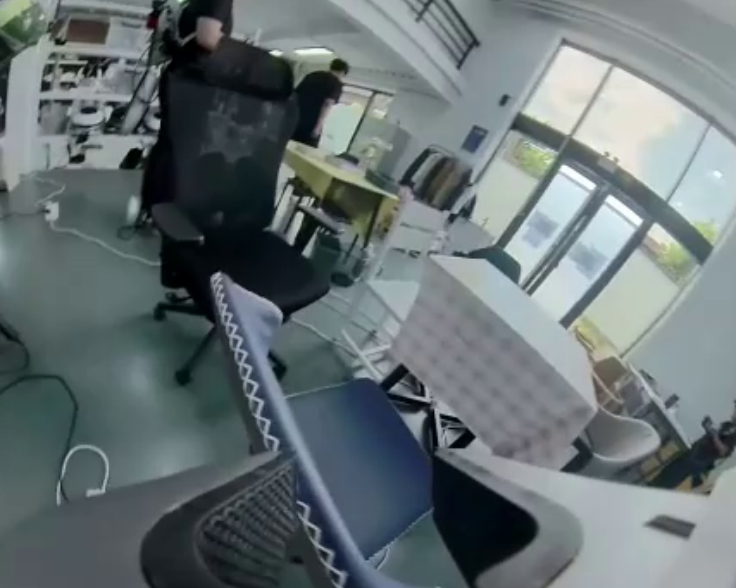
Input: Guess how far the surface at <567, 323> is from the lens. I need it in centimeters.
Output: Maybe 334.8 centimeters.
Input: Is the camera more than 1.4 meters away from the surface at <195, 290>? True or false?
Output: False
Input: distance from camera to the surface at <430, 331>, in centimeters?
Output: The depth is 87.8 centimeters.
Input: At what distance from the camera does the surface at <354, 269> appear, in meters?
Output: Looks like 2.114 meters.
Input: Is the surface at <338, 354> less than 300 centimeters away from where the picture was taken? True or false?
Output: True
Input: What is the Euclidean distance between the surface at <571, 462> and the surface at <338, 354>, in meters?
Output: Looks like 1.155 meters.
